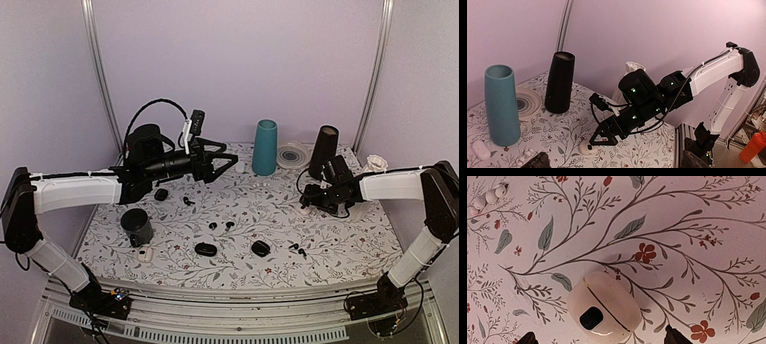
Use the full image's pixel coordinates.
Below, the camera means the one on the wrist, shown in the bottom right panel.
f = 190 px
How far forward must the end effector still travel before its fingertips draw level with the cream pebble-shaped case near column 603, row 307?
Depth-wise, along the approach, the cream pebble-shaped case near column 603, row 307 lies in front of the fingers by 0.029 m.
